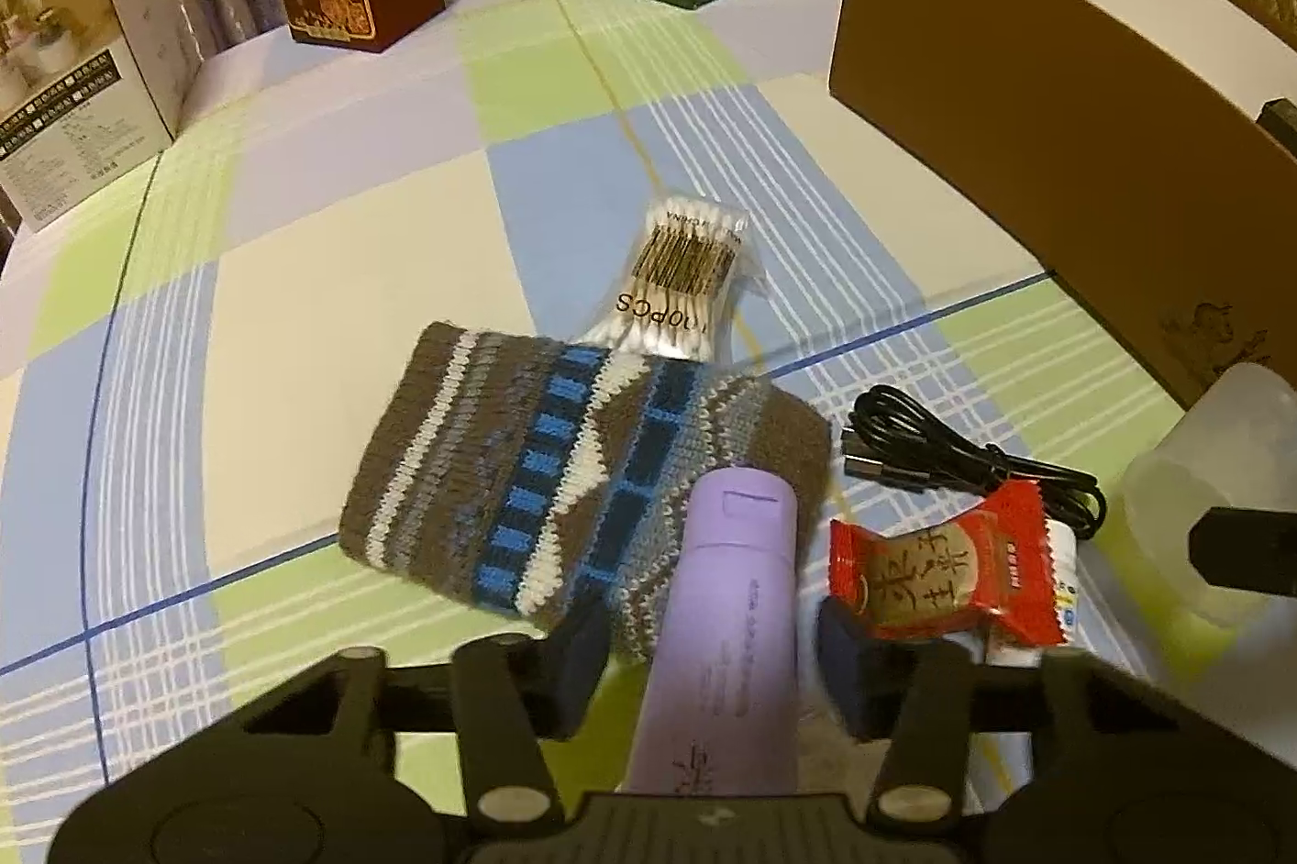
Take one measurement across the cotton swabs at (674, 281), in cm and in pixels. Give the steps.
Physical span ≈ 3.9 cm
Edges: (632, 261), (732, 309)
Span in the image = √((732 - 632)² + (309 - 261)²) = 111 px
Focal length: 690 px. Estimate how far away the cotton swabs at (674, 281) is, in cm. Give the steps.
Distance = focal length · physical span / span in the image = 690 · 3.9 / 111 = 24.2 cm
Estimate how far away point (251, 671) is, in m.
0.18
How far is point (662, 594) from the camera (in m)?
0.18
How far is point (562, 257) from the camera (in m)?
0.26
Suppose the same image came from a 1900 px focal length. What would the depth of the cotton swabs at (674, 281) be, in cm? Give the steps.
Distance = focal length · physical span / span in the image = 1900 · 3.9 / 111 = 66.8 cm
